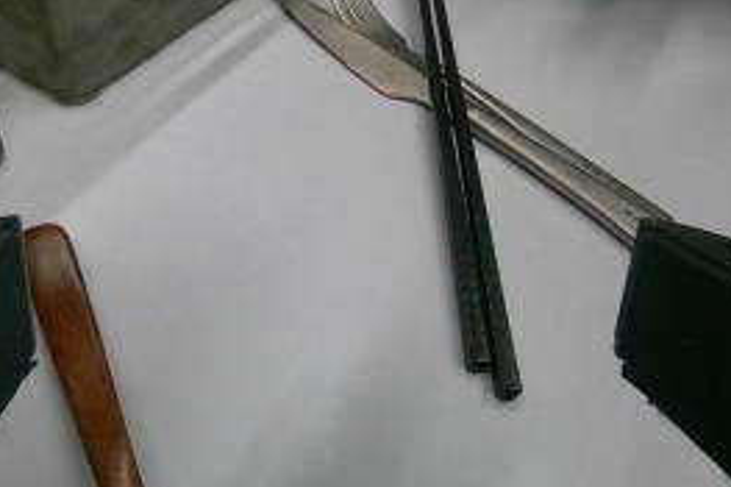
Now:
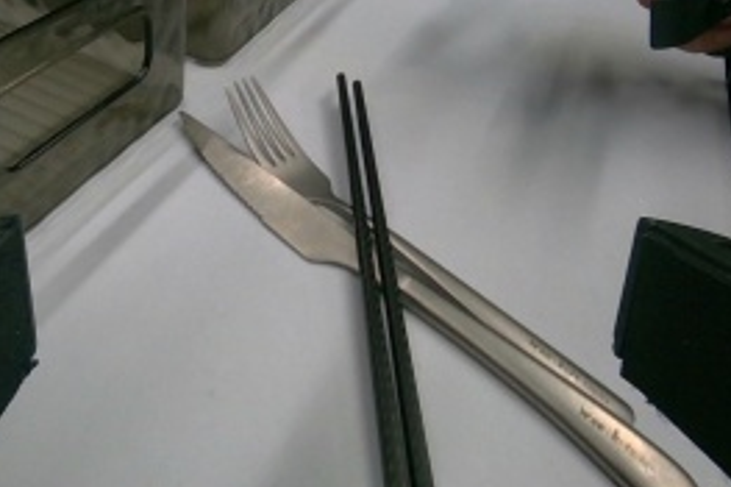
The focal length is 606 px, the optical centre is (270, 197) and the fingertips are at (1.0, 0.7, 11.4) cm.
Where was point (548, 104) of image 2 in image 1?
out of view
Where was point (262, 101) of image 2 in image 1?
out of view
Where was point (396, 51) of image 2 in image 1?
out of view
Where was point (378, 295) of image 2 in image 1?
[449, 125]
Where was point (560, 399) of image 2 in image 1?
[607, 202]
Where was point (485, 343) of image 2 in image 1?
[541, 160]
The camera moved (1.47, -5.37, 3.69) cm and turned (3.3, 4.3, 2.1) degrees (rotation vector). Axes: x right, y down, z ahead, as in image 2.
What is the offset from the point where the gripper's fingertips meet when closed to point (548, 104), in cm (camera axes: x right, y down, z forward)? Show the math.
Match in image 1: out of view, so can't triangulate
Depth by eye ≈ 33.0 cm
Right of the camera ≈ 15.3 cm
Down from the camera ≈ -5.1 cm
Offset = (right, down, depth) - fingertips = (15.3, -5.1, 33.0) - (1.0, 0.7, 11.4) = (14.3, -5.8, 21.6) cm
Would the fingertips close on that exact spot? no
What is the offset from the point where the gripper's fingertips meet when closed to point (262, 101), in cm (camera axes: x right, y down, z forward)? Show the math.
Match in image 1: out of view, so can't triangulate
Depth by eye ≈ 27.3 cm
Right of the camera = (x - centre x) * depth / focal length = (262 - 270) * 27.3 / 606 = -0.4 cm
Down from the camera = (y - centre y) * depth / focal length = (101 - 197) * 27.3 / 606 = -4.3 cm
Offset = (right, down, depth) - fingertips = (-0.4, -4.3, 27.3) - (1.0, 0.7, 11.4) = (-1.4, -5.0, 15.9) cm
Would the fingertips close on that exact spot? no
